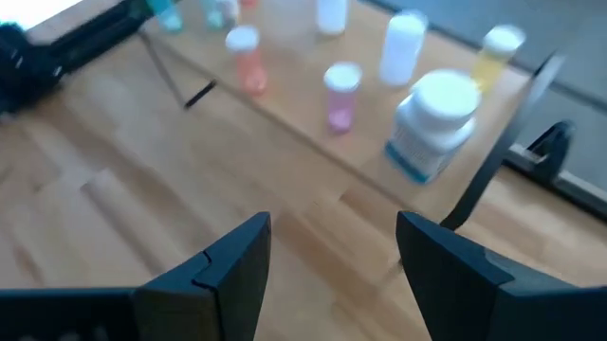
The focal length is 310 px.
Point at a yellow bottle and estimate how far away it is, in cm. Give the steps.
Location: (505, 38)
Edge pixels: (482, 48), (506, 64)
Size in pixels = √((506 - 482)² + (64 - 48)²) = 29 px
Actual size ≈ 2.5 cm
Depth = focal length · actual size / size in pixels = 310 · 2.5 / 29 = 26.7 cm
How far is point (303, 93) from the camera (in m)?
0.31
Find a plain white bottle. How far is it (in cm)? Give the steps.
Location: (408, 25)
Edge pixels: (384, 43), (418, 52)
Size in pixels = √((418 - 384)² + (52 - 43)²) = 35 px
Actual size ≈ 3.1 cm
Depth = focal length · actual size / size in pixels = 310 · 3.1 / 35 = 27.5 cm
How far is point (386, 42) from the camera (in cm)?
27.7
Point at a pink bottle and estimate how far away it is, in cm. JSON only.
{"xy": [344, 74], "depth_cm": 23.3}
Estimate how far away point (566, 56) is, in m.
1.66
